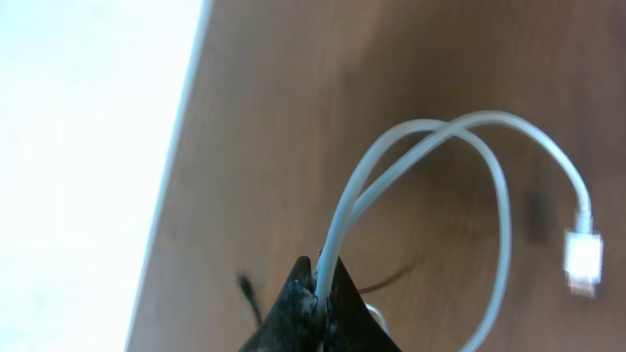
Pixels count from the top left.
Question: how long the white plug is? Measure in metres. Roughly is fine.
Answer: 0.03 m

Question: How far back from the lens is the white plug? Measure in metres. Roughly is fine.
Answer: 0.14 m

